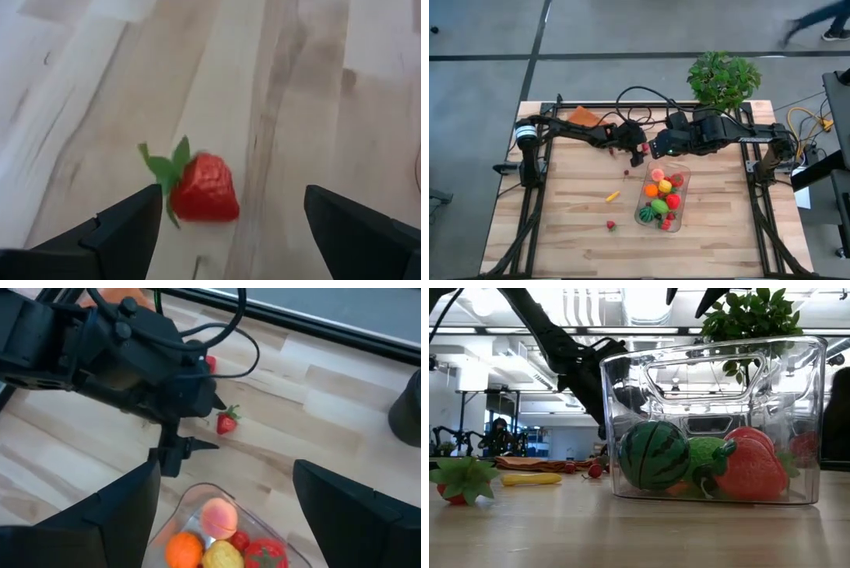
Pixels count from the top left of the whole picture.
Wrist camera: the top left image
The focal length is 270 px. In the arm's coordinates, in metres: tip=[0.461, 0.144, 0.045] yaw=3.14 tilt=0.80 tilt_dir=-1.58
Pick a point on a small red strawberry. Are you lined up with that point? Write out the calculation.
Small red strawberry: at (204, 189)
Where the gripper would land if lowered vertically: (233, 201)
Error right in the picture ≈ -0.012 m
Error up in the picture ≈ 0.004 m
Picture right, in the arm's axes = (cos(yaw), sin(yaw)) = (cos(3.14), sin(3.14)) = (-1.000, 0.002)
Picture up, in the arm's axes = (-sin(yaw), cos(yaw)) = (-0.002, -1.000)
Move = error right × picture right + error up × picture up = -0.012 × (-1.000, 0.002) + 0.004 × (-0.002, -1.000) = (0.012, -0.004) m
New position = tip + move = (0.461, 0.144) + (0.012, -0.004) = (0.473, 0.140) m
Length of the move = √(0.012² + (-0.004)²) = 0.013 m
Lined up (within 0.02 m)? 0.013 < 0.02, so yes
